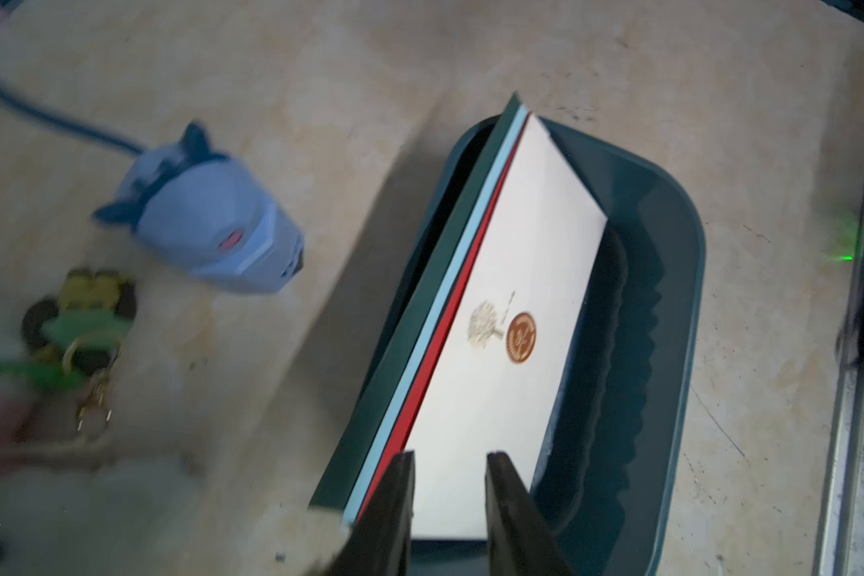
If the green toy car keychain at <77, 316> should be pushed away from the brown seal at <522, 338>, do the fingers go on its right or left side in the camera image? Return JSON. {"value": "right"}
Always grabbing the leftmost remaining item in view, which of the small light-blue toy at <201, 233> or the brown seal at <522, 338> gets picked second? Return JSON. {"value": "the brown seal"}
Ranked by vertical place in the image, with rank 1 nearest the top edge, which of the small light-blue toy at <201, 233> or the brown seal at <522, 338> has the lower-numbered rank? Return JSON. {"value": "the small light-blue toy"}
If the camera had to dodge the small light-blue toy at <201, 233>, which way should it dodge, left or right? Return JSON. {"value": "right"}
